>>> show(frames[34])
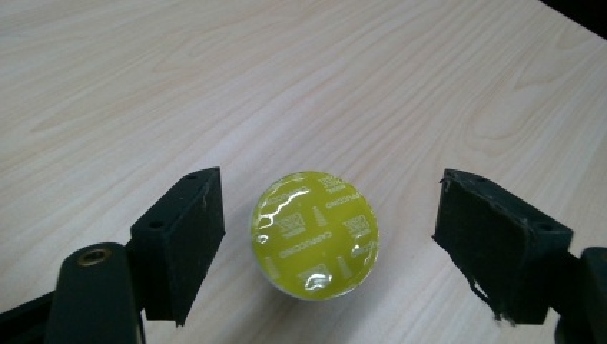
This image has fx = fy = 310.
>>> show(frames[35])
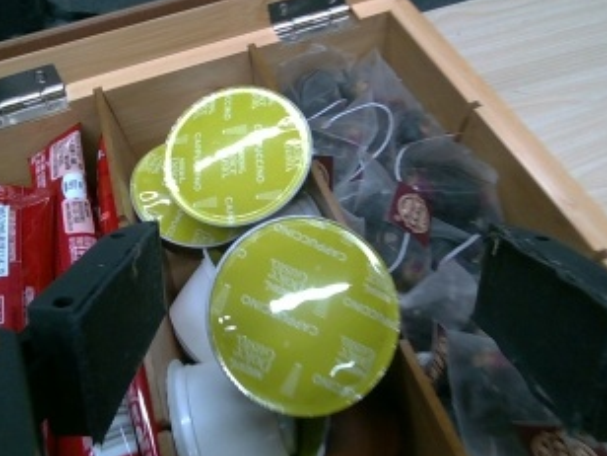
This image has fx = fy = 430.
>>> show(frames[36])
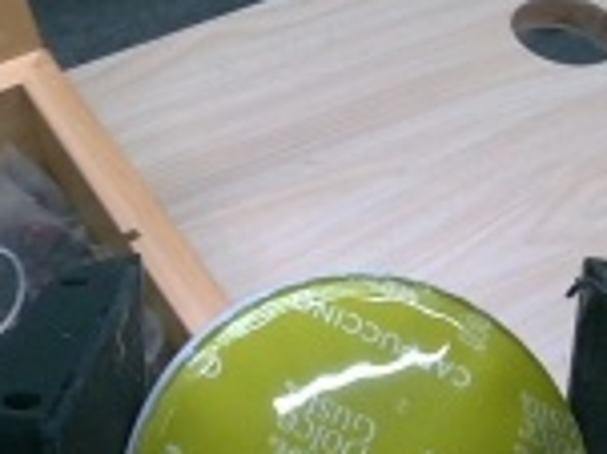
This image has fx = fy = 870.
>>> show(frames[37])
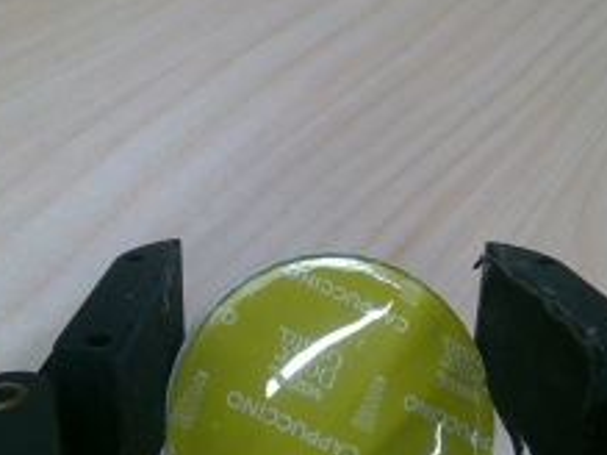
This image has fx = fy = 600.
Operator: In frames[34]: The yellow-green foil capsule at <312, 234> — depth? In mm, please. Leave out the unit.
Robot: 119
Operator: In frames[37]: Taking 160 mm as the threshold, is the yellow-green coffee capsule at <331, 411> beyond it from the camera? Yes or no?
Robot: No
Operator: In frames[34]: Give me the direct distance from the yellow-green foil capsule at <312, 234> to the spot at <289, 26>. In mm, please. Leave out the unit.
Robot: 176
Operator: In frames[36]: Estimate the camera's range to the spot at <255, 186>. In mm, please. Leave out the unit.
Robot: 329
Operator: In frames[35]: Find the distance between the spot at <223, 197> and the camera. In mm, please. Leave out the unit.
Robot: 142
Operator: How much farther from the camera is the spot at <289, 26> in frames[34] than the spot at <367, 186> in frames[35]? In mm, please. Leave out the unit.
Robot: 74
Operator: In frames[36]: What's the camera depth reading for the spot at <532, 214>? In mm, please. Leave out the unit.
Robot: 322
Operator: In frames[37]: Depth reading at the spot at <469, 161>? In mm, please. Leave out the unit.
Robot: 173
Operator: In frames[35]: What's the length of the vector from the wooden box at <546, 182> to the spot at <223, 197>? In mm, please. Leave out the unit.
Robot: 109
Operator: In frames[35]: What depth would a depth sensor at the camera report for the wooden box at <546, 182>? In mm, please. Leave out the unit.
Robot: 148
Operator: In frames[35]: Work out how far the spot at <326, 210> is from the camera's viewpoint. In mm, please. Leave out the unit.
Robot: 149
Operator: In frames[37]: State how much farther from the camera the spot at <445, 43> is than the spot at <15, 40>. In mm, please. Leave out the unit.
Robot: 28
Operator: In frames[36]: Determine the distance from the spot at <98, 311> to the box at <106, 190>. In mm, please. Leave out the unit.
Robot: 144
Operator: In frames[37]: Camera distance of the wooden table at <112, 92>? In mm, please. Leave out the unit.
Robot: 164
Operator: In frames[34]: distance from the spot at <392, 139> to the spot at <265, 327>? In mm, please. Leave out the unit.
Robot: 130
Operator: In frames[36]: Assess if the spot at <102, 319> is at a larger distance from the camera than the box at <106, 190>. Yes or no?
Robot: No
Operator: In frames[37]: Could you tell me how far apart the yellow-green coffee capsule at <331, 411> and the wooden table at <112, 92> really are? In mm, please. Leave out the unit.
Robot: 120
